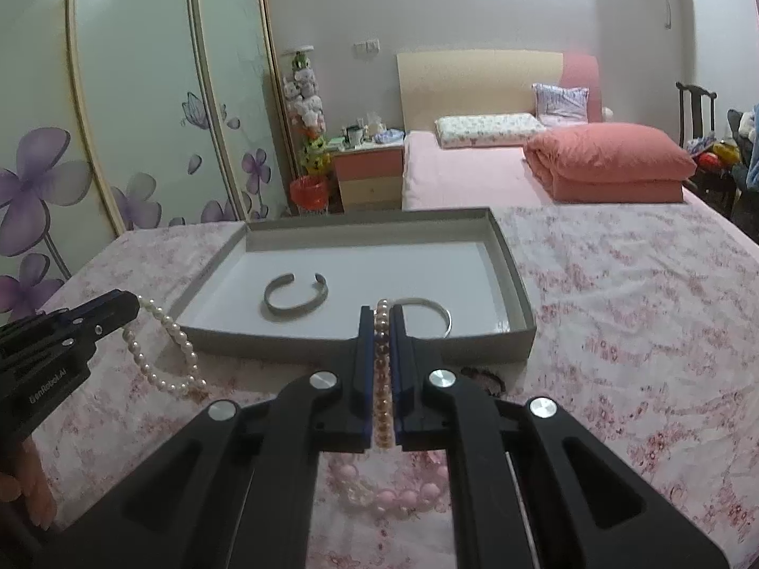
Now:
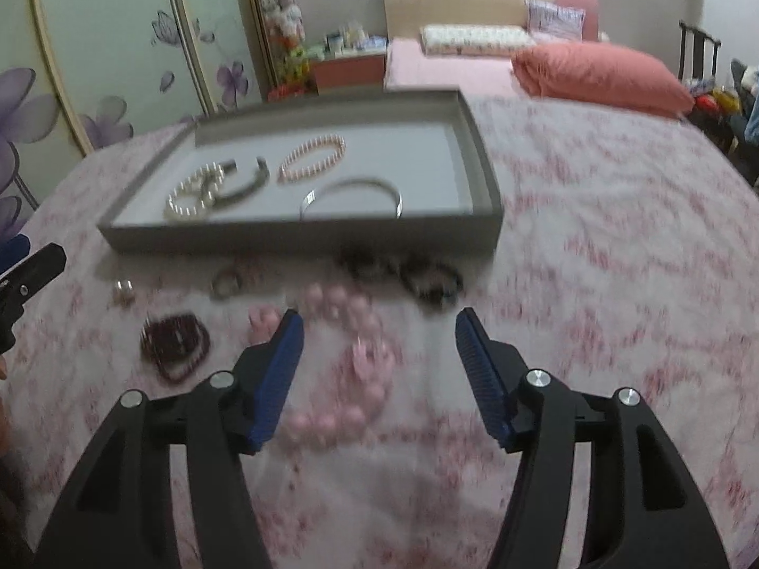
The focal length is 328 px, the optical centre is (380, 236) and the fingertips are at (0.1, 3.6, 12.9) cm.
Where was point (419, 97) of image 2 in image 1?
[452, 215]
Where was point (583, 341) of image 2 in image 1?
[597, 419]
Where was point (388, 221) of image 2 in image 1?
[442, 339]
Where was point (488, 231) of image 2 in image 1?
[523, 342]
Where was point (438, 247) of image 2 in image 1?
[482, 357]
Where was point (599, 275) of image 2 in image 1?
[611, 367]
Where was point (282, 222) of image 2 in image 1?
[351, 339]
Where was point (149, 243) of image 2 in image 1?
[217, 344]
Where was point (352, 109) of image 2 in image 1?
[393, 226]
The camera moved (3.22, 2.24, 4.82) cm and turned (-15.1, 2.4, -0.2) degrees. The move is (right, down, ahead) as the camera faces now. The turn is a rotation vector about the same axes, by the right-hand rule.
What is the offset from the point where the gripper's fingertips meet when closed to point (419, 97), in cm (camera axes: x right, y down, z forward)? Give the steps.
In image 1: (452, 215)
Lens distortion: too large to triangulate
Estimated depth ≈ 32.1 cm
Right of the camera ≈ 4.0 cm
Down from the camera ≈ -14.7 cm
Offset = (right, down, depth) - fingertips = (4.0, -14.7, 32.1) - (0.1, 3.6, 12.9) = (3.9, -18.3, 19.2) cm
Between the fingers? no
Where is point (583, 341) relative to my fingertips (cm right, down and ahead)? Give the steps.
In image 1: (597, 419)
Lens distortion: too large to triangulate
Estimated depth ≈ 14.1 cm
Right of the camera ≈ 10.6 cm
Down from the camera ≈ 5.5 cm
Offset = (right, down, depth) - fingertips = (10.6, 5.5, 14.1) - (0.1, 3.6, 12.9) = (10.5, 1.9, 1.2) cm
Between the fingers? no
